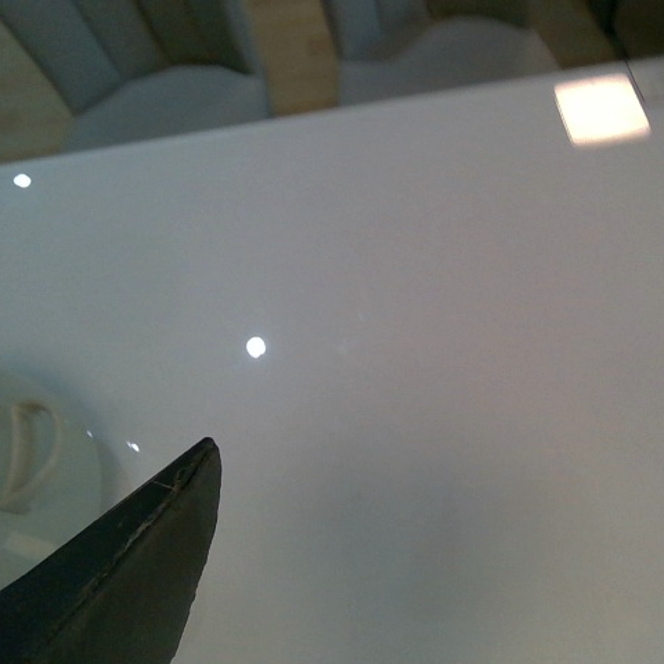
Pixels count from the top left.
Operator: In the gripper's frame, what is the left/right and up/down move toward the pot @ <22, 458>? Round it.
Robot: Move 0.25 m left and 0.18 m down.
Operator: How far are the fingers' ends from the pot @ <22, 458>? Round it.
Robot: 0.36 m away.
